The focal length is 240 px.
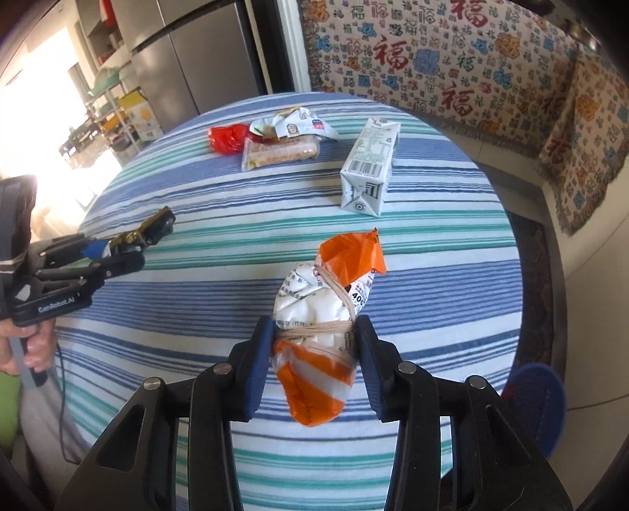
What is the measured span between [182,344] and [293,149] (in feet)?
0.758

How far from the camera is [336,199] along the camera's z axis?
23.8cm

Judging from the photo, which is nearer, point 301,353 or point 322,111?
point 301,353

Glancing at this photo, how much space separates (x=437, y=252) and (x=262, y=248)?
0.156 meters

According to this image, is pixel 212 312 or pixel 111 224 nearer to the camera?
pixel 212 312

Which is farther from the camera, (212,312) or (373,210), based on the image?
(373,210)

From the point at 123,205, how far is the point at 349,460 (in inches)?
17.10

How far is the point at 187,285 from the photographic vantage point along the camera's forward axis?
0.206m

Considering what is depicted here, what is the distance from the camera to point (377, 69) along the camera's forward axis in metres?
0.618

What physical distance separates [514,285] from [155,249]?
37.4 cm

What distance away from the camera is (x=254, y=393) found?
0.224 ft

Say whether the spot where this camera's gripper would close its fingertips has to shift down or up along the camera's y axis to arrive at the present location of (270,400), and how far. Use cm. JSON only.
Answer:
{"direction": "down", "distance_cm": 6.2}

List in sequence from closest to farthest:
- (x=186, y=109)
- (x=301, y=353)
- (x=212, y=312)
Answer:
(x=301, y=353) → (x=212, y=312) → (x=186, y=109)

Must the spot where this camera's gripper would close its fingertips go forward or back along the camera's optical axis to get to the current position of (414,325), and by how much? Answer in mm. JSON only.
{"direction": "forward", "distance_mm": 37}

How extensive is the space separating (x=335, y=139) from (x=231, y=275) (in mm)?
217

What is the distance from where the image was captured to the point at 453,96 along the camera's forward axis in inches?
22.82

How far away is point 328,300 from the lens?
10.5 cm

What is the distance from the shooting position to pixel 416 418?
50 mm

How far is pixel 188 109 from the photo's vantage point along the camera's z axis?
969 mm

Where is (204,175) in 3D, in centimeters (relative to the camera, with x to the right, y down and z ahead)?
(-14.5, -11.4, 29.1)

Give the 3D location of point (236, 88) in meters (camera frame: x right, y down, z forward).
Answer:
(-0.323, -0.736, 0.813)

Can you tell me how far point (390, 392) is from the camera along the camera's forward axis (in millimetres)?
64

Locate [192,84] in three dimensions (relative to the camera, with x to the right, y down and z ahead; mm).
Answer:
(-570, -840, 825)

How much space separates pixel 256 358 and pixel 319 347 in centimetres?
2.8

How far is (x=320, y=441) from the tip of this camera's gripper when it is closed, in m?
0.087

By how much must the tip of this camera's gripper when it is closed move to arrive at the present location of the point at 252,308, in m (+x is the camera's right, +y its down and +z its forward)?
(-0.048, 0.001, 0.059)

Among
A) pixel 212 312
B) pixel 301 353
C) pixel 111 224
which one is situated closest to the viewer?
pixel 301 353
